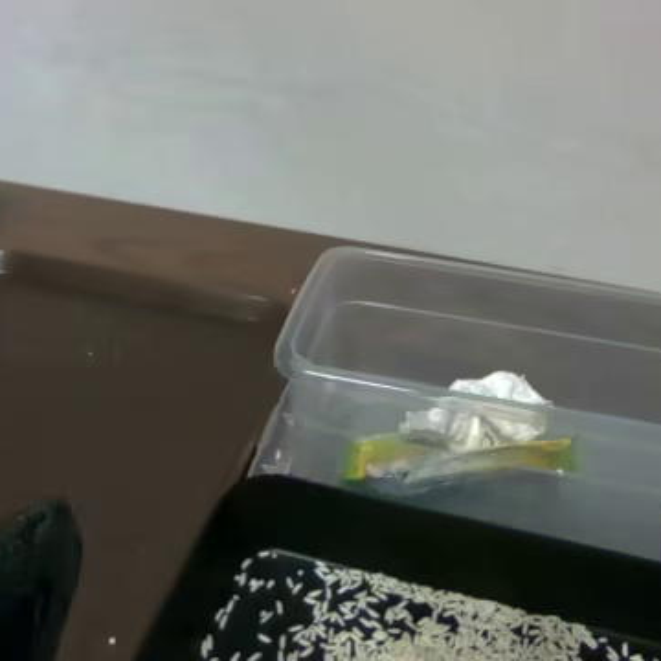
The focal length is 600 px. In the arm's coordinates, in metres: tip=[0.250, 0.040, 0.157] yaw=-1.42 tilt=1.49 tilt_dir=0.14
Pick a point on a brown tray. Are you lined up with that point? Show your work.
Brown tray: at (17, 379)
Spot straight below the gripper: below the image
Gap right in the image ≈ -0.204 m
Gap up in the image ≈ 0.240 m
Image right, in the arm's axes = (cos(yaw), sin(yaw)) = (cos(-1.42), sin(-1.42)) = (0.150, -0.989)
Image up, in the arm's axes = (-sin(yaw), cos(yaw)) = (0.989, 0.150)
Move = gap right × image right + gap up × image up = -0.204 × (0.150, -0.989) + 0.240 × (0.989, 0.150) = (0.207, 0.238) m
New position = tip + move = (0.250, 0.040) + (0.207, 0.238) = (0.457, 0.278) m
Distance to move = √(0.207² + 0.238²) = 0.315 m
Lined up (within 0.02 m)? 0.315 ≥ 0.02, so no
